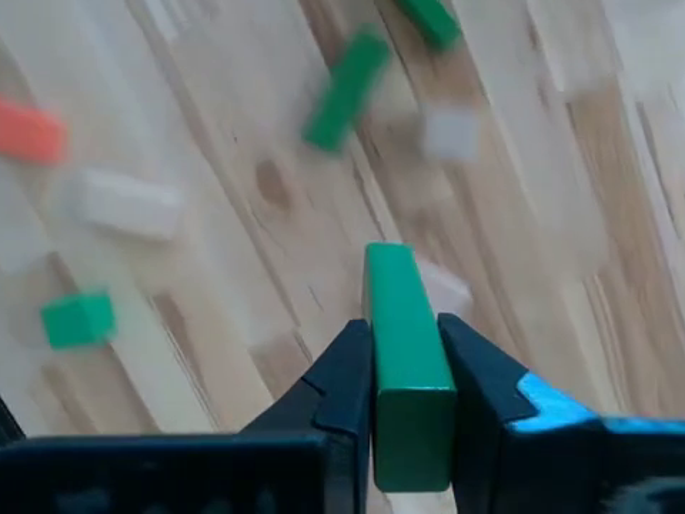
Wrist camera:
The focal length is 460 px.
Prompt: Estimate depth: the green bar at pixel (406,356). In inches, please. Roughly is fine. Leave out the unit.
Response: 3

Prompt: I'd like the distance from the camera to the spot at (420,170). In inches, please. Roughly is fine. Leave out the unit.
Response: 12

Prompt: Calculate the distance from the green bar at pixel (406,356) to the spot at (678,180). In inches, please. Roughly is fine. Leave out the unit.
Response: 13

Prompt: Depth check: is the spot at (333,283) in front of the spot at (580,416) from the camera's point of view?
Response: no

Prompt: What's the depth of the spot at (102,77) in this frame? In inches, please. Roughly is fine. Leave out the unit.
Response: 12

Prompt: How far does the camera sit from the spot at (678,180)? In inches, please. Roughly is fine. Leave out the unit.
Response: 12

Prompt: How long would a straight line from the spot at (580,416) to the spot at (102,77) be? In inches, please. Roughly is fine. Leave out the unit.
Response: 13

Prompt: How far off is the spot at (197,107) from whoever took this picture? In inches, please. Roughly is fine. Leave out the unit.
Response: 12

